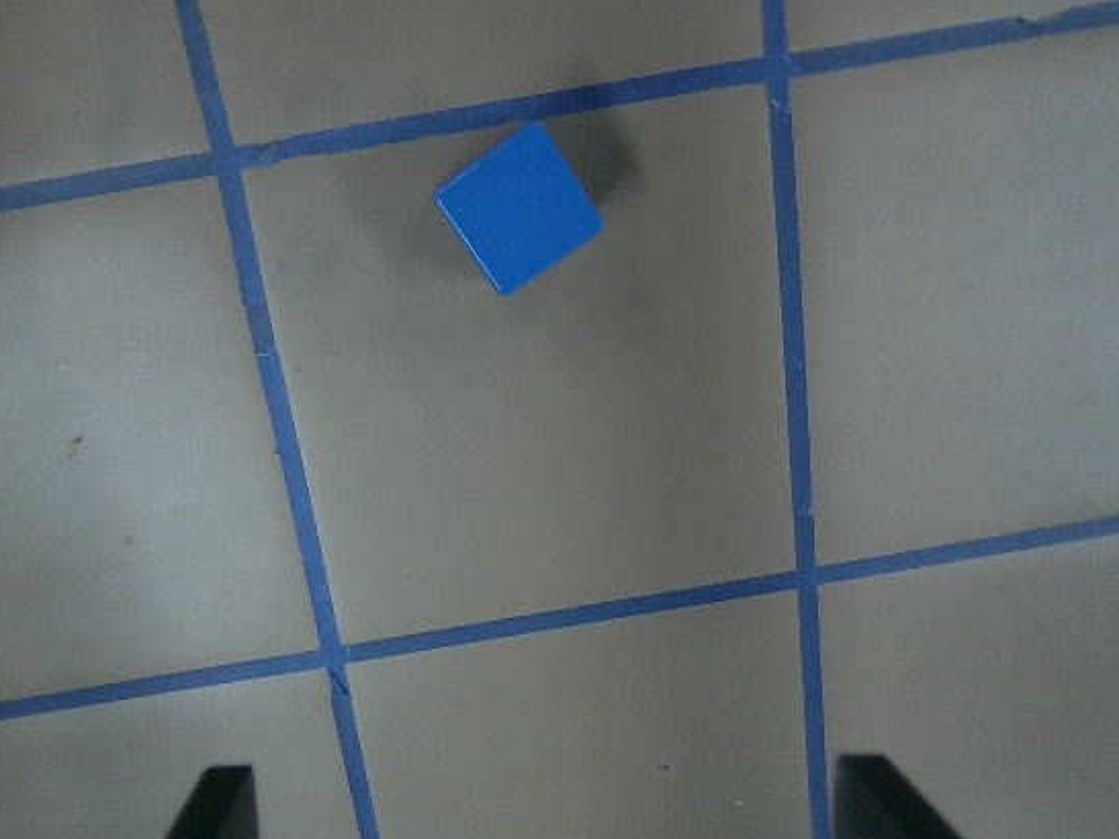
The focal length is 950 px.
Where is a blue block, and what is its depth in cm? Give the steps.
Pixel: (520, 211)
Opposite edges: (485, 156), (556, 261)
Size in the image = sqrt((556 - 485)^2 + (261 - 156)^2) = 127 px
Physical size: about 4.8 cm
Depth = focal length * physical size / size in the image = 950 * 4.8 / 127 = 35.9 cm
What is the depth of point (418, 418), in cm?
44.2
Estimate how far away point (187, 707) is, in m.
0.48
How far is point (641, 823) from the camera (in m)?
0.51
